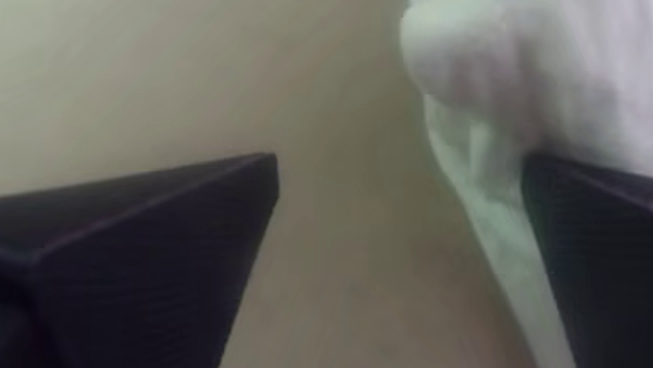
Q1. Point (x=509, y=58) and point (x=322, y=224): which is further from the camera? Reply in plain English.
A1. Ranking point (x=509, y=58) and point (x=322, y=224) by depth, the farther comes out as point (x=322, y=224).

Q2. what is distance of point (x=519, y=349) to the camera
Reply in plain English.
A2. The depth of point (x=519, y=349) is 137mm.

Q3. Could you check which is nearer to the camera, point (x=509, y=90) or point (x=7, y=42)? Reply in plain English.
A3. Comparing point (x=509, y=90) and point (x=7, y=42), the smaller distance from the camera belongs to point (x=509, y=90).

Q4. distance from camera to point (x=85, y=136)? Reply in plain English.
A4. Point (x=85, y=136) is at a depth of 165mm.

Q5. Give an estimate of the distance between point (x=322, y=224) and point (x=236, y=255). Reply in plain English.
A5. The Euclidean distance from point (x=322, y=224) to point (x=236, y=255) measures 53mm.

